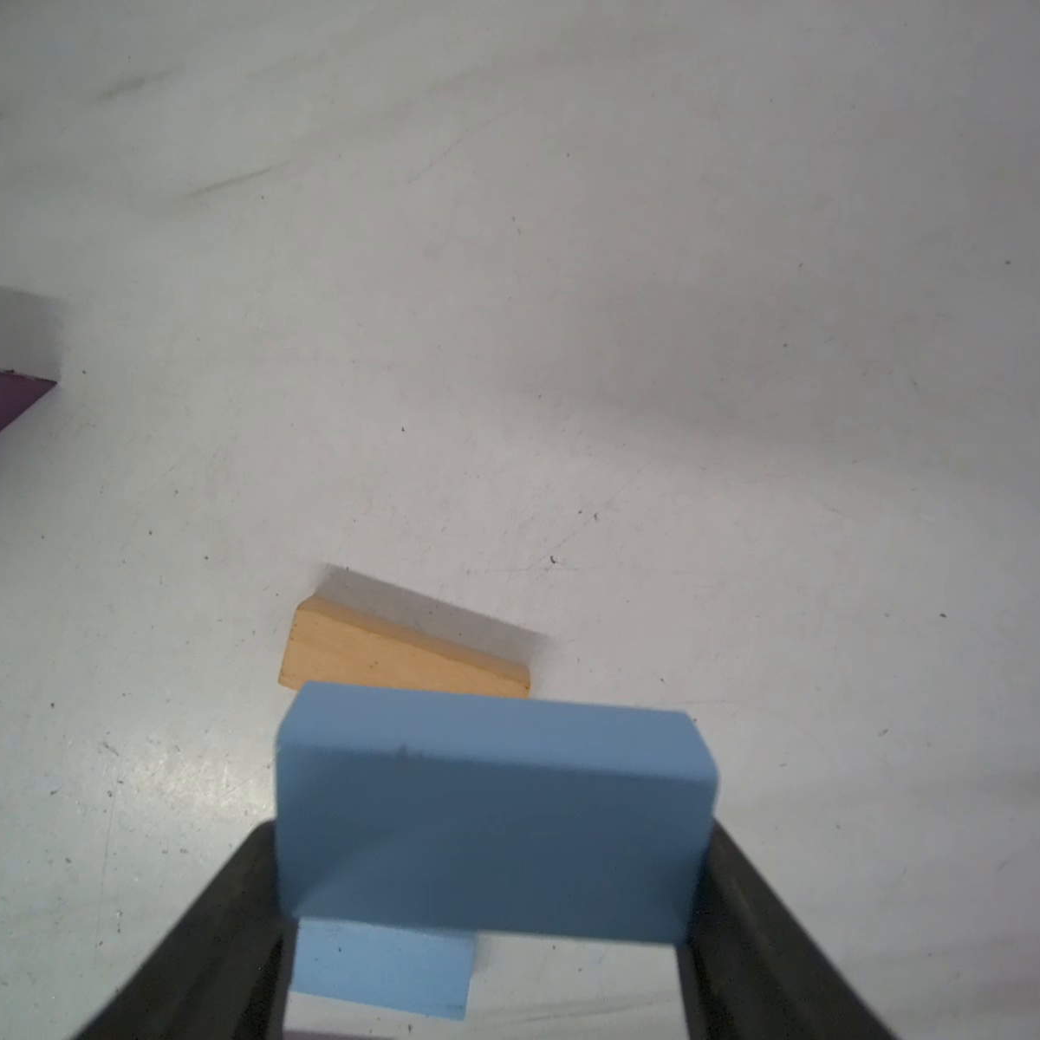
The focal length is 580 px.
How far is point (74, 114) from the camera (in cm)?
18.0
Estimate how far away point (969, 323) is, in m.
0.174
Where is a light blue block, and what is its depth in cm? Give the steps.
Position in the image: (467, 814)
Edge pixels: (277, 798), (709, 832)
Apparent span = √((709 − 277)² + (832 − 798)²) = 433 px
True span ≈ 6.0 cm
Depth = focal length × true span / apparent span = 580 × 6.0 / 433 = 8.0 cm
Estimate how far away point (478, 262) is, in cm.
17.9
